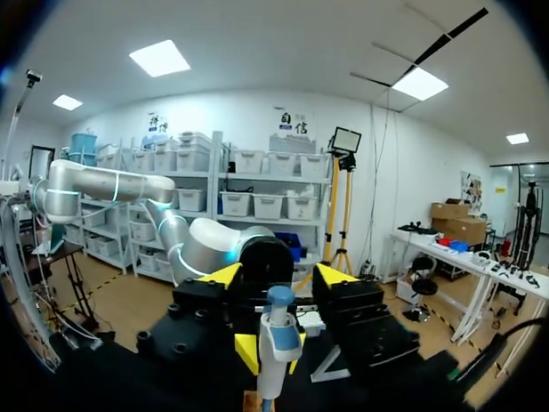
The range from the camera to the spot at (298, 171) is 193 cm.
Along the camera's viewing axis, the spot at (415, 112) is 212 cm out.
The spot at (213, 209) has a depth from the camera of 182 cm.
